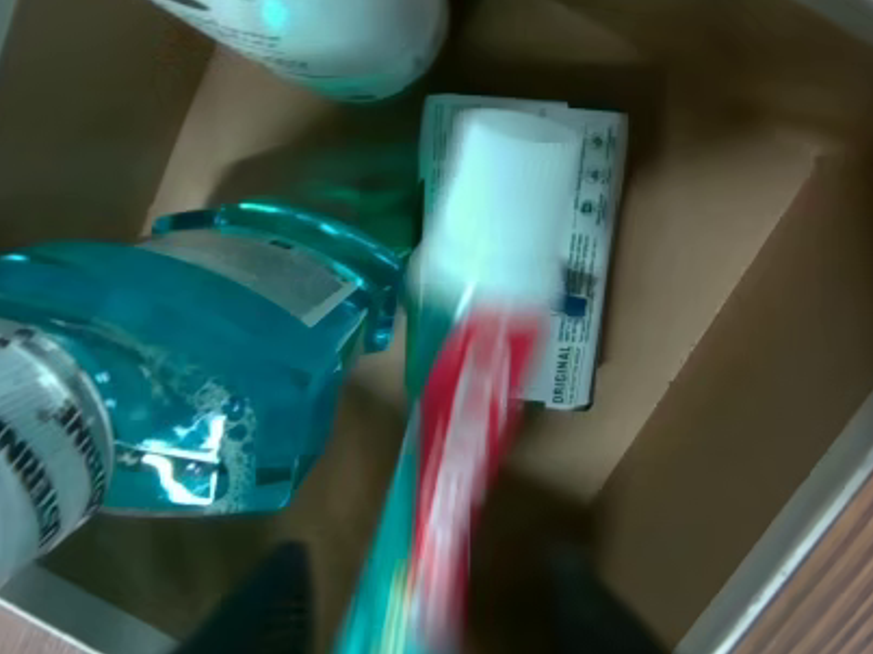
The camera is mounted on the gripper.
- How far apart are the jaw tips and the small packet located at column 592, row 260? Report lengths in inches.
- The distance separating the small packet located at column 592, row 260 from the fingertips is 4.8 inches.
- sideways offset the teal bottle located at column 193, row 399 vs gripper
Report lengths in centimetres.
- The TCP must translate sideways to align with the teal bottle located at column 193, row 399, by 3.4 centimetres left.
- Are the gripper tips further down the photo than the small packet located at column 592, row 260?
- Yes.
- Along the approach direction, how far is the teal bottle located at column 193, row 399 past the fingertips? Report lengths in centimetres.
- In the gripper's forward direction, the gap from the tips to the teal bottle located at column 193, row 399 measures 1.7 centimetres.
